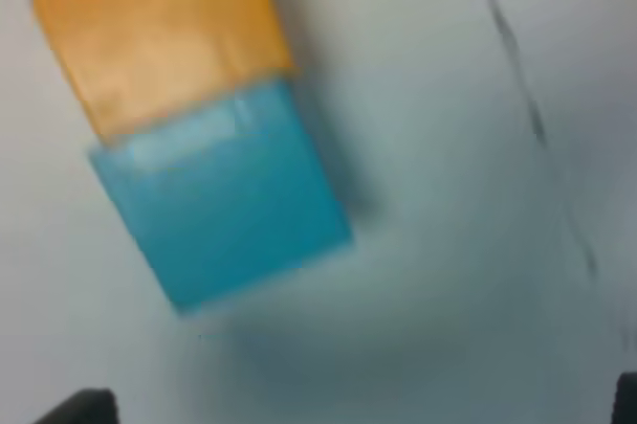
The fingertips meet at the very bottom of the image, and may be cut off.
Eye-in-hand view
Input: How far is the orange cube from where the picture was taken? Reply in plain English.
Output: In camera coordinates, the orange cube has a depth of 0.121 m.
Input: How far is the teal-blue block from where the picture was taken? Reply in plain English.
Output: In camera coordinates, the teal-blue block has a depth of 0.128 m.
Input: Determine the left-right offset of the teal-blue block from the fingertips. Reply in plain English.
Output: Centering the tool tip on the teal-blue block calls for a sideways translation of 0.027 m left.
